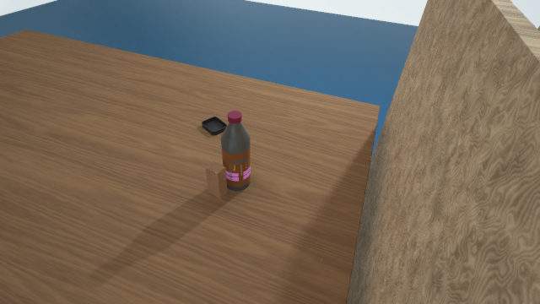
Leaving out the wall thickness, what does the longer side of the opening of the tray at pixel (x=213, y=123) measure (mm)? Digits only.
66
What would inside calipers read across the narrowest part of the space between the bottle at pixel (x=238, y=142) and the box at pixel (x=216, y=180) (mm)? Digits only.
9
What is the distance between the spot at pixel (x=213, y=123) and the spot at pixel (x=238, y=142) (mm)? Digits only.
329
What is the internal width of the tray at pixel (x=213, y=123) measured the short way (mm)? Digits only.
53
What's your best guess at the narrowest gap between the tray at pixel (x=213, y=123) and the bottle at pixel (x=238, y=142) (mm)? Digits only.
172
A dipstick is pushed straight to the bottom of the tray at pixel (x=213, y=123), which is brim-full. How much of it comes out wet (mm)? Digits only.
12
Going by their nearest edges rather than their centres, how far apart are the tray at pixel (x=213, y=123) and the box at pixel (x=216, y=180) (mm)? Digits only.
206
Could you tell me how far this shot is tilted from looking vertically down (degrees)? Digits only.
49
